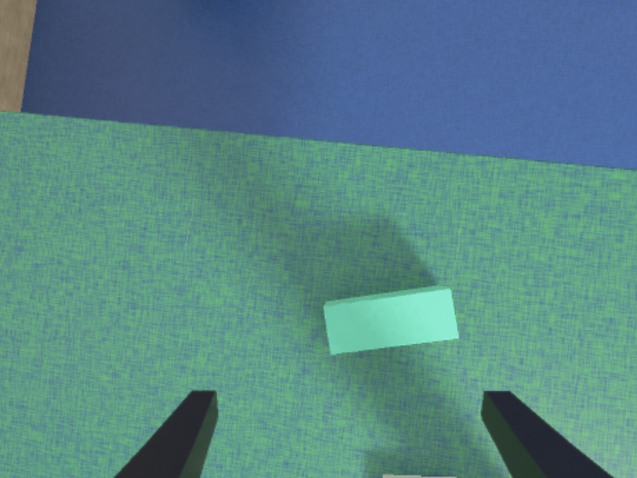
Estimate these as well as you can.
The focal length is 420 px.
Range to the point at (141,370)? Tell me briefly.
=> 47.4 centimetres from the camera.
How far off is the block at (390,319) from the point at (242,22)? Tell me briefly.
=> approx 127.3 centimetres
Tell me if the block at (390,319) is nearer to the camera than 81 centimetres. True or false?
=> True.
How much distance separates the camera from the point at (242,22)? Tell me briefly.
=> Approximately 136.6 centimetres.
How far away from the viewer does the point at (217,183) sit? Tell me briefly.
=> Estimated at 48.1 centimetres.
What's the range from the camera to the point at (314,426)? Tell me briefly.
=> 45.4 centimetres.
